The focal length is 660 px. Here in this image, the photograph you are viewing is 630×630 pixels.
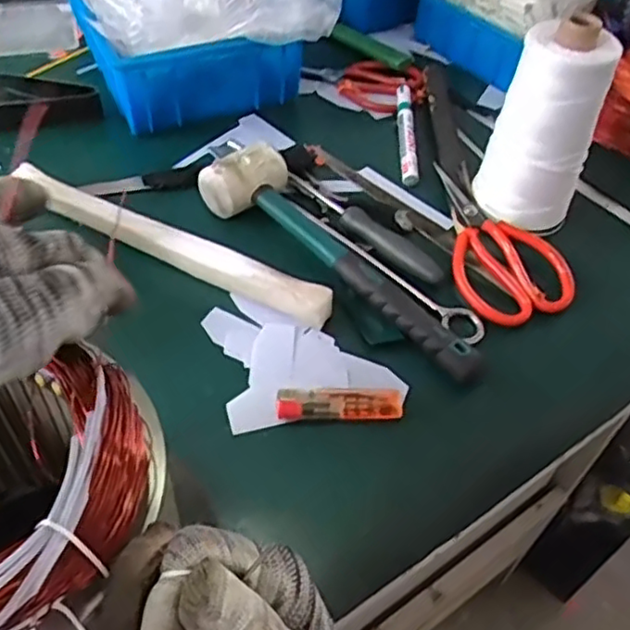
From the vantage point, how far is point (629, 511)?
2.831 ft

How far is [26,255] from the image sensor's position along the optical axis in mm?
227

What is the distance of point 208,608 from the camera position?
0.204m

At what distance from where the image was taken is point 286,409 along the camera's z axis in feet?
1.464

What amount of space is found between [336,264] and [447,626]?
768 mm

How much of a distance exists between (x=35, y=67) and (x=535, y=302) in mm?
572

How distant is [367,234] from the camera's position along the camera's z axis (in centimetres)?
55.3

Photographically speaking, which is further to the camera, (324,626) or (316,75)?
(316,75)

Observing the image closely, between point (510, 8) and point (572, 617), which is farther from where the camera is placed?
point (572, 617)

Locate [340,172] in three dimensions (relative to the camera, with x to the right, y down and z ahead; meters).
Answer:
(0.024, -0.135, 0.626)

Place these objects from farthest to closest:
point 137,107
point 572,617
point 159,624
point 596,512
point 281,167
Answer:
point 572,617
point 596,512
point 137,107
point 281,167
point 159,624

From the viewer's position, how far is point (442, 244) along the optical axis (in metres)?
0.567

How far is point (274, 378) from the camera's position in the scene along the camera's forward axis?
0.469 metres

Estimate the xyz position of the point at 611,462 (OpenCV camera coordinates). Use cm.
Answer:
(40.6, 20.3, 90.3)

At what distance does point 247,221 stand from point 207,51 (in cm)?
16.9

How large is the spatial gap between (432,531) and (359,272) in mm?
281

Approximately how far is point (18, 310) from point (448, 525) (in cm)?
52.7

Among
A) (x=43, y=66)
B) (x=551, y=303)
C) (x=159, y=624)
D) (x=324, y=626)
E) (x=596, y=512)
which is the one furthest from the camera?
(x=596, y=512)

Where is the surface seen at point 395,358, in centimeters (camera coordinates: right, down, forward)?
(6.0, 3.2, 49.2)

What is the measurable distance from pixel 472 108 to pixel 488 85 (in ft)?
0.091

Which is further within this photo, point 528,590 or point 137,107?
point 528,590

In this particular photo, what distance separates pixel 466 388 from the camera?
0.487m

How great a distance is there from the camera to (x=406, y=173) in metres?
0.611
